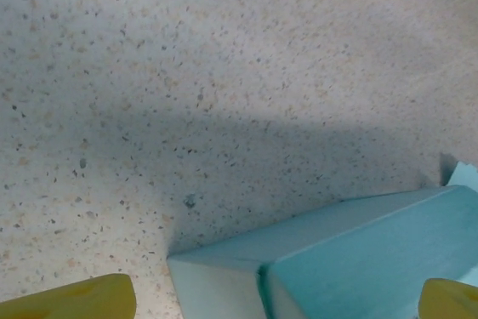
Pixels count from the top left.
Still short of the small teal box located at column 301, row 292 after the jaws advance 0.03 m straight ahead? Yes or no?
No
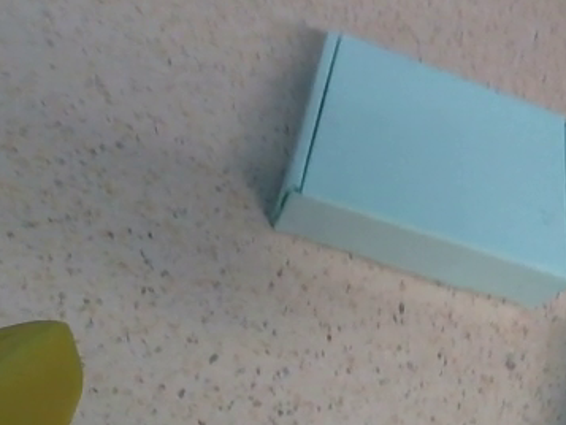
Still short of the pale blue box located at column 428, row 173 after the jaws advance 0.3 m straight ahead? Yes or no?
No
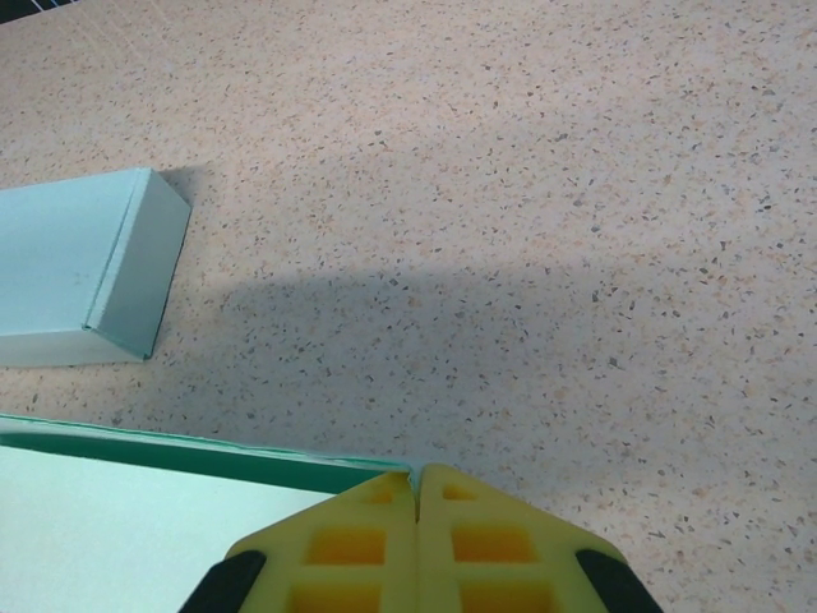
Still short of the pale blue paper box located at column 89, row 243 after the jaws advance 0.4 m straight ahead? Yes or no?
No
